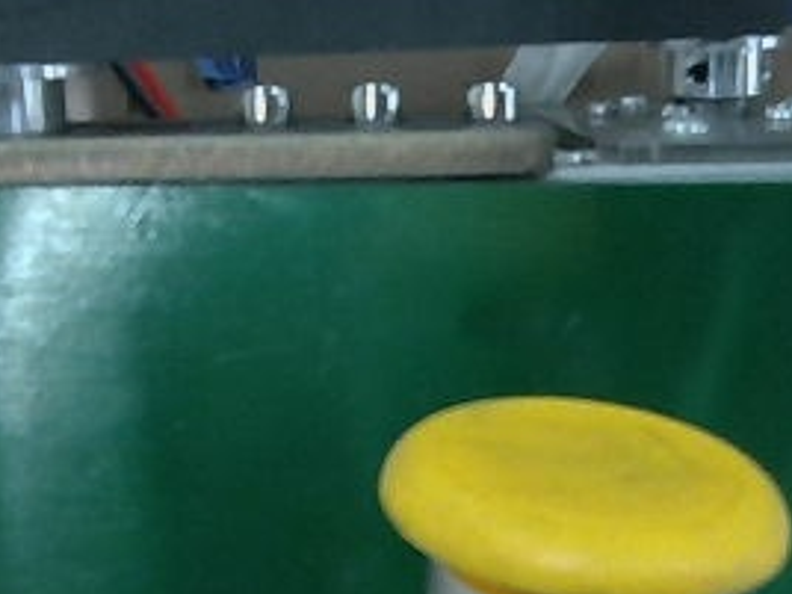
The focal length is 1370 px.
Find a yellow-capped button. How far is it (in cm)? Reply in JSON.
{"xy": [601, 512], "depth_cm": 12.9}
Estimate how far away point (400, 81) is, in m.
0.232
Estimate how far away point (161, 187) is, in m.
0.164
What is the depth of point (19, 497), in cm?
17.1
